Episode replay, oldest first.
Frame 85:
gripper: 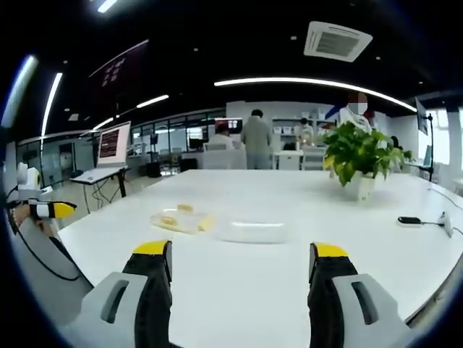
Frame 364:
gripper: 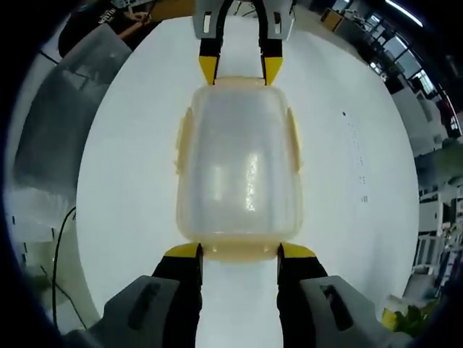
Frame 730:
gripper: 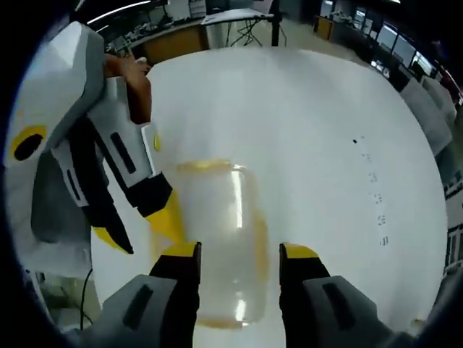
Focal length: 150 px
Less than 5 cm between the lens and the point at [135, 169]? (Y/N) N.
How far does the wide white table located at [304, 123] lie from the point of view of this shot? Approx. 26.3 cm.
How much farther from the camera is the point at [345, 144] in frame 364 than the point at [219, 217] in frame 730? 5.2 cm.
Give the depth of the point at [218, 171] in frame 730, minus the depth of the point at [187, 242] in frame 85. -9.0 cm.
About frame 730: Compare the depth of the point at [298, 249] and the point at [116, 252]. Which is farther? The point at [116, 252].
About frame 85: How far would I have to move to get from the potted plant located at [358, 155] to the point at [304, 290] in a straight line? Approx. 49.0 cm.
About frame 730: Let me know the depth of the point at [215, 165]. Approx. 24.0 cm.
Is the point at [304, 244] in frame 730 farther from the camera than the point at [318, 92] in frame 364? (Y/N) N.
